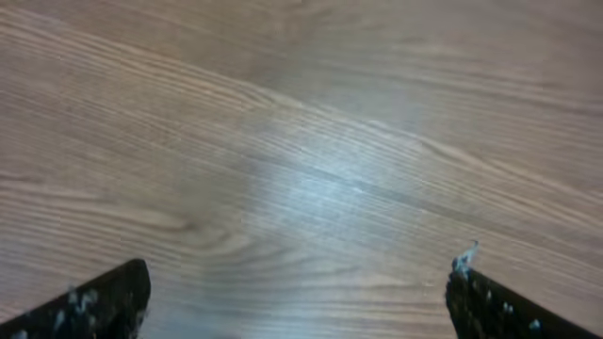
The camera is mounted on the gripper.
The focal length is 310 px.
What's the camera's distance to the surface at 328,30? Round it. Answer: About 35cm
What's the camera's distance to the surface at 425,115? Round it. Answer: About 36cm
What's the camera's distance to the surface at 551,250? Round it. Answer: About 36cm
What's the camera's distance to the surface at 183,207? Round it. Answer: About 31cm
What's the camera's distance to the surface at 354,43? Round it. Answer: About 36cm
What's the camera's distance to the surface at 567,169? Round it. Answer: About 37cm
